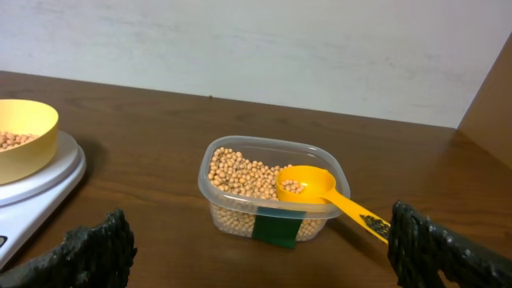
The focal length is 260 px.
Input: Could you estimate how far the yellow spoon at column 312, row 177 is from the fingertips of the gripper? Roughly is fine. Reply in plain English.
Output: Distance from the fingertips to the yellow spoon at column 312, row 177: 0.22 meters.
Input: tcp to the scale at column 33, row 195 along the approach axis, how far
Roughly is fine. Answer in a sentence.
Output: The forward distance from the fingertips along the gripper's pointing direction to the scale at column 33, row 195 is 0.15 meters.
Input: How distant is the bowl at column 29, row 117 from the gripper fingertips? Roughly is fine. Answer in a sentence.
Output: The bowl at column 29, row 117 sits 0.35 meters from the gripper's fingertips.
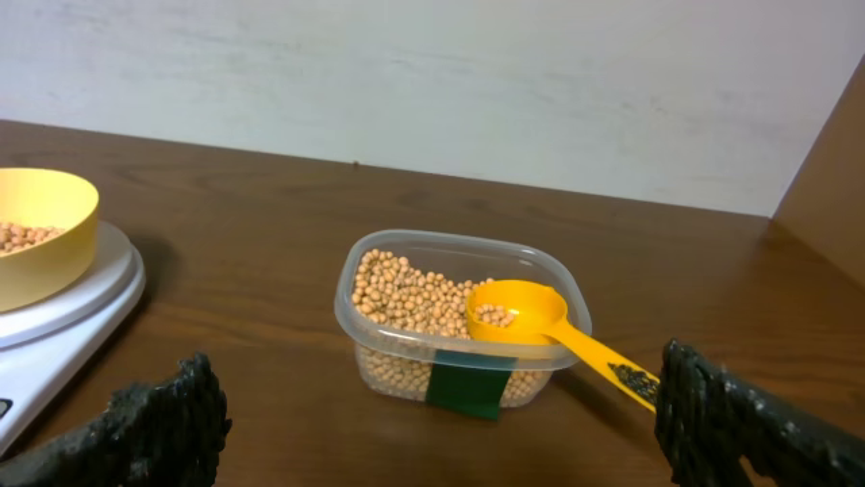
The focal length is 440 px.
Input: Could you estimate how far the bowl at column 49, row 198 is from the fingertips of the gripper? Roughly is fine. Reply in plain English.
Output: Distance from the fingertips to the bowl at column 49, row 198: 0.35 meters.
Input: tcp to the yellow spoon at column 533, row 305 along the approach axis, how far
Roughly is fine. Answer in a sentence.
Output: The forward distance from the fingertips along the gripper's pointing direction to the yellow spoon at column 533, row 305 is 0.19 meters.
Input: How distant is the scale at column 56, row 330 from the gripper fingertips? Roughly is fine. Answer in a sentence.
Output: The scale at column 56, row 330 sits 0.29 meters from the gripper's fingertips.
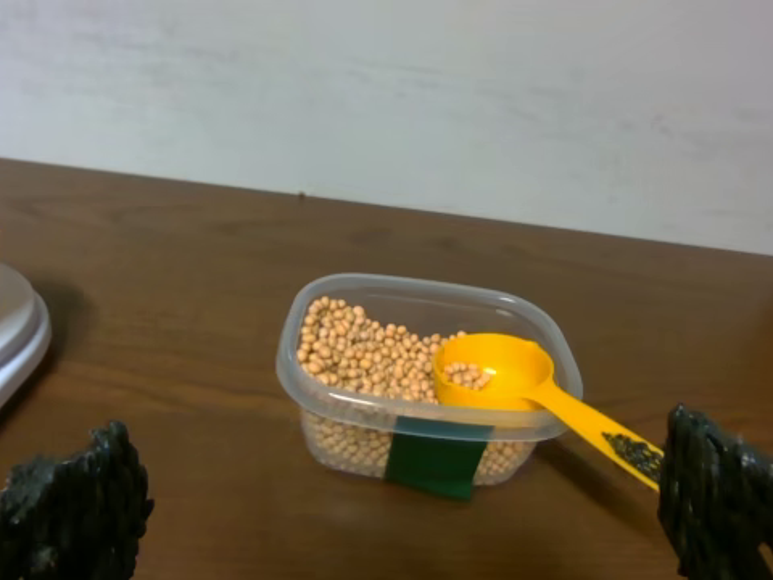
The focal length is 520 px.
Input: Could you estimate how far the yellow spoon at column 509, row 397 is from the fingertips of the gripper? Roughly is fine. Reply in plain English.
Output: Distance from the fingertips to the yellow spoon at column 509, row 397: 0.19 meters.
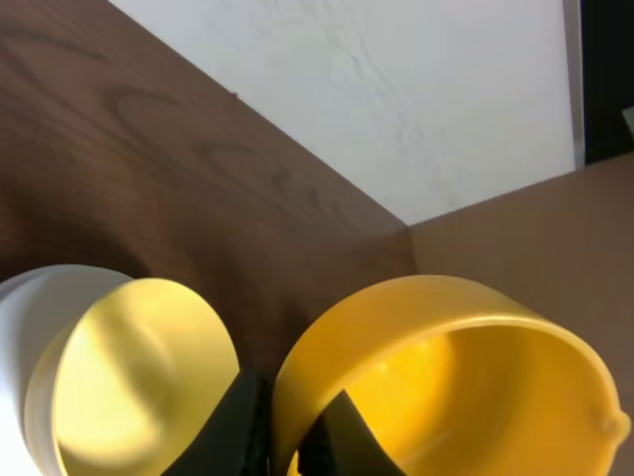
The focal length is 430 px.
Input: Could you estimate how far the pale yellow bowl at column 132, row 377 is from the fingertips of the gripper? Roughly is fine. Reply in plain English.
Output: Distance from the fingertips to the pale yellow bowl at column 132, row 377: 0.19 meters.
